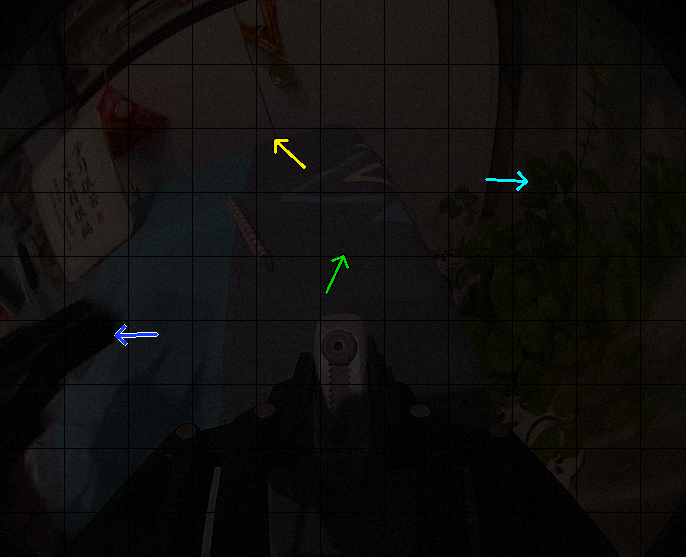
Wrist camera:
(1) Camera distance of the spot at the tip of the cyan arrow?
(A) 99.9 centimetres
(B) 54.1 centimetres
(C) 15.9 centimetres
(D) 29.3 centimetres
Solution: (B)
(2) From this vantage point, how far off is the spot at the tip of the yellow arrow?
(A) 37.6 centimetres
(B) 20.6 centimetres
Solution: (A)
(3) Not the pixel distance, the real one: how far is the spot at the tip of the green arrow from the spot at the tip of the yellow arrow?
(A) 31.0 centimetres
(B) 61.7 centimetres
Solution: (A)
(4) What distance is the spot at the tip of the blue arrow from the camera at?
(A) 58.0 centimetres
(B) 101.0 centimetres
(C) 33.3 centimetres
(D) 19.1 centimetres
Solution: (D)
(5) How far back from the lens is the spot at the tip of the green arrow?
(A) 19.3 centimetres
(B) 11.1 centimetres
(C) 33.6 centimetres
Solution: (A)
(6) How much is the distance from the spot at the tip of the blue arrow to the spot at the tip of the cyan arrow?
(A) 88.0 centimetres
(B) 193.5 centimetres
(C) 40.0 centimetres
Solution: (A)
